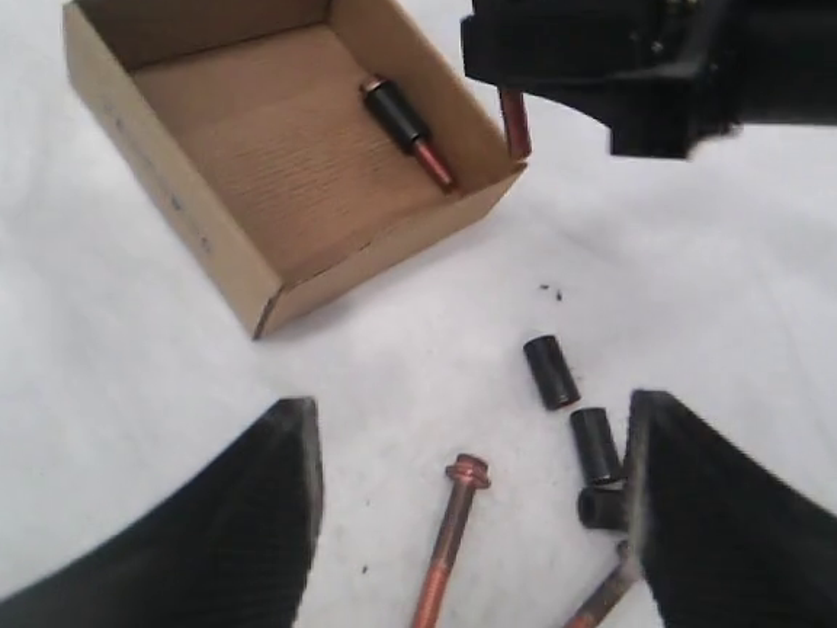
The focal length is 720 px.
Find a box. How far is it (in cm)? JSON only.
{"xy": [162, 164], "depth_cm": 28.8}
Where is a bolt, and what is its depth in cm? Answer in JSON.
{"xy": [448, 542], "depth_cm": 29.0}
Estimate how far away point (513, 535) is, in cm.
31.1
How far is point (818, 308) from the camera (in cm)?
46.7
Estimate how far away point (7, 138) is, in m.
0.306
